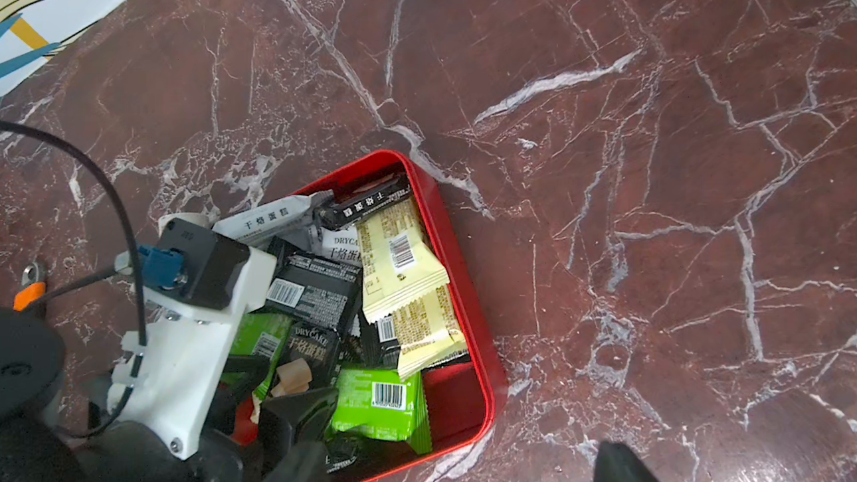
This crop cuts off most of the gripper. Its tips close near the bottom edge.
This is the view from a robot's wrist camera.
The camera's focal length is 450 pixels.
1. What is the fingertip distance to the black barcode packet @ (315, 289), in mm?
237 mm
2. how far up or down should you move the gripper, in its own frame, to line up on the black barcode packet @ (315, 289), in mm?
down 97 mm
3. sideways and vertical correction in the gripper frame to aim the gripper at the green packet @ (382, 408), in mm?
left 52 mm, then down 156 mm
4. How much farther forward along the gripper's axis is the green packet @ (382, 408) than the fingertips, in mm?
149 mm
